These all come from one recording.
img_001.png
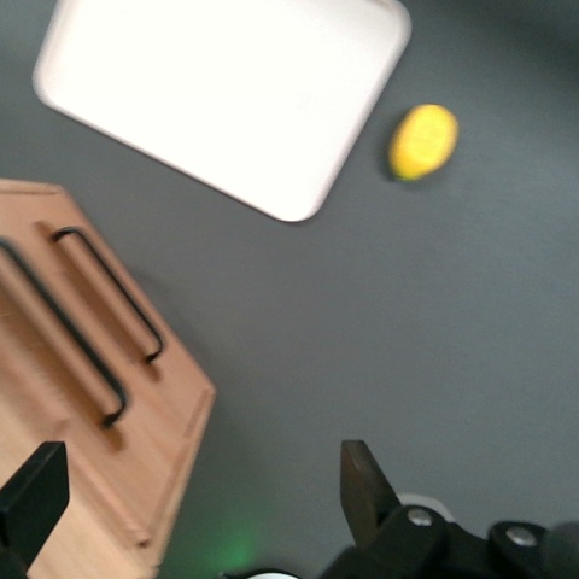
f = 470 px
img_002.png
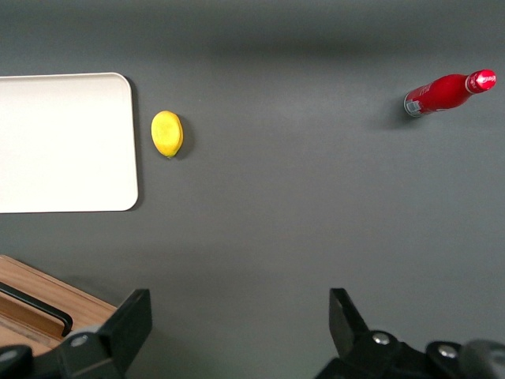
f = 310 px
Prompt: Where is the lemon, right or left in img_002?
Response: left

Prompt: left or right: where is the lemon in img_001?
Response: right

